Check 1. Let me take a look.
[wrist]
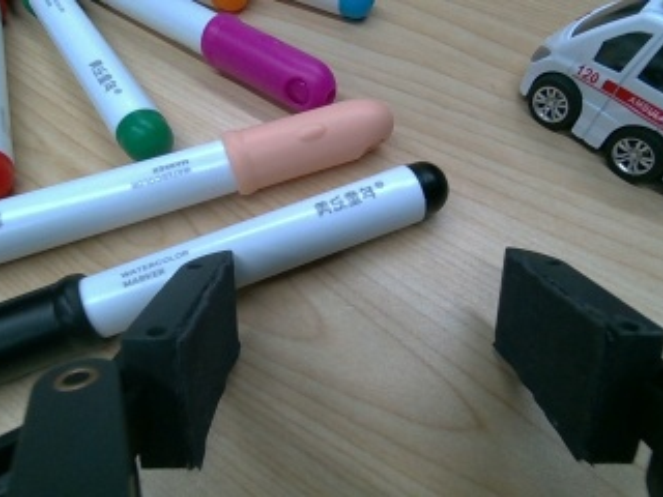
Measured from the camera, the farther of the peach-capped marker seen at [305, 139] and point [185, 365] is the peach-capped marker seen at [305, 139].
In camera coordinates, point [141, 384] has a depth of 6.2 centimetres.
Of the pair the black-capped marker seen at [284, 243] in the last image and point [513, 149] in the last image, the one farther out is point [513, 149] in the last image.
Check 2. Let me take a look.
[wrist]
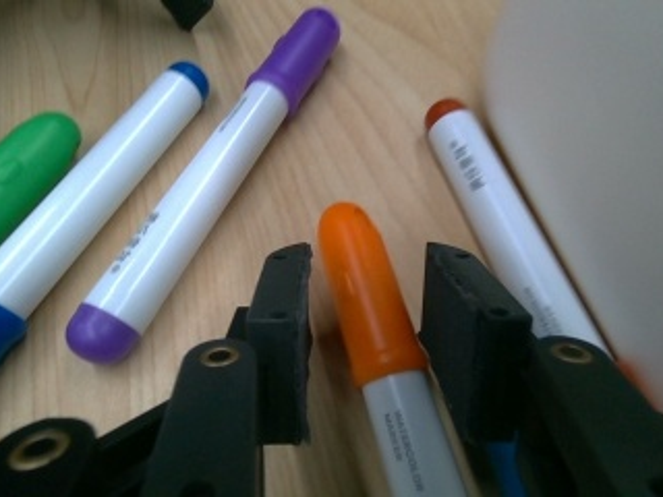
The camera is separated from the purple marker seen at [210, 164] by 11.9 centimetres.
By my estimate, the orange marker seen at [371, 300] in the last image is 10.2 centimetres from the camera.
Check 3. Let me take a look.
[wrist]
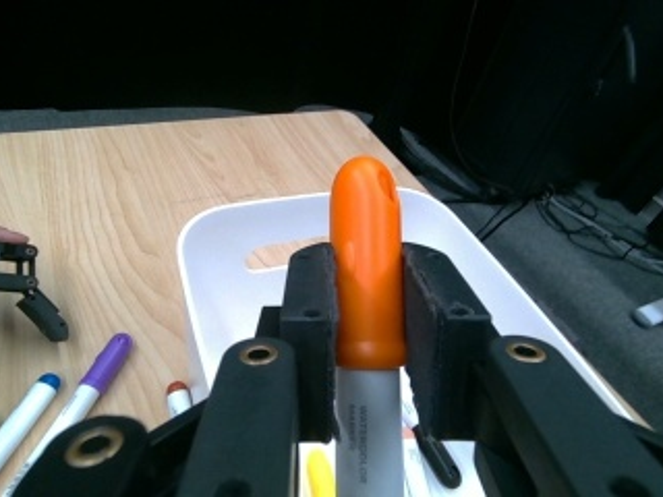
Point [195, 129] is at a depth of 56.0 centimetres.
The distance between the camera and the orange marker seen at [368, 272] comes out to 10.2 centimetres.
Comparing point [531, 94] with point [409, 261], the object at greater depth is point [531, 94].
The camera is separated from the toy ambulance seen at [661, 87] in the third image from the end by 11.1 centimetres.
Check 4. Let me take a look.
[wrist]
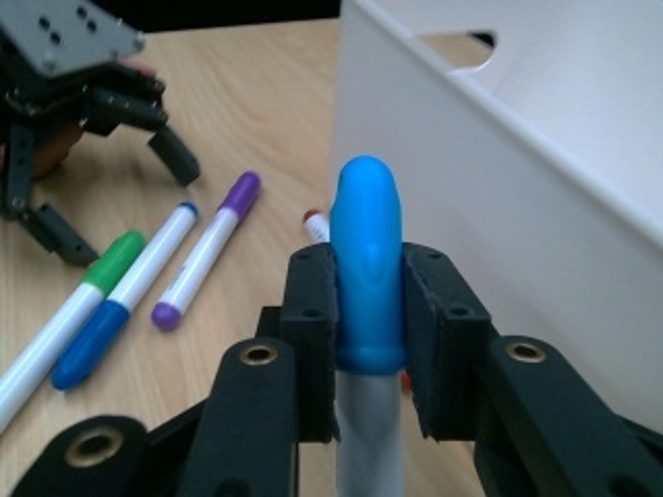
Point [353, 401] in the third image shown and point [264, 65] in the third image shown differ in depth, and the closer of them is point [353, 401] in the third image shown.
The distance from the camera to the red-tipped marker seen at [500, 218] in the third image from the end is 11.9 centimetres.
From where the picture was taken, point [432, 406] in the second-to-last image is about 8.0 centimetres away.
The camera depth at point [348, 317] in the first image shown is 10.9 centimetres.
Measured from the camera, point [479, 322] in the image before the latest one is 7.6 centimetres away.
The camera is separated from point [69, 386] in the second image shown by 10.3 centimetres.
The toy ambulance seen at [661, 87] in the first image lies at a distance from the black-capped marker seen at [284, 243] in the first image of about 10.1 centimetres.
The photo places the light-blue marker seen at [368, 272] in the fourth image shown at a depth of 10.1 centimetres.
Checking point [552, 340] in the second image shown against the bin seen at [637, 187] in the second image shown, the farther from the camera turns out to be the bin seen at [637, 187] in the second image shown.
